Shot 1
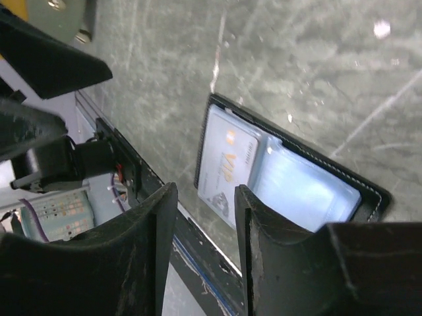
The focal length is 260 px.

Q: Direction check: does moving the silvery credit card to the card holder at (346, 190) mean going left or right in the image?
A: Right.
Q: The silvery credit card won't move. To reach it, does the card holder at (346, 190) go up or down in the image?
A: Up.
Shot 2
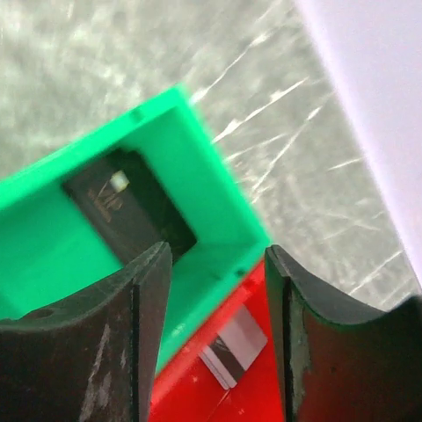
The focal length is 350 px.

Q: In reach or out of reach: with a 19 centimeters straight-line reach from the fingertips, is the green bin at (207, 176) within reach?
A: Yes.
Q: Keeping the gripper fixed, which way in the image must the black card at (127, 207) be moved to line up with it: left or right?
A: Right.
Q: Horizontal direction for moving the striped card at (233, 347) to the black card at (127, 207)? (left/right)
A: Left.
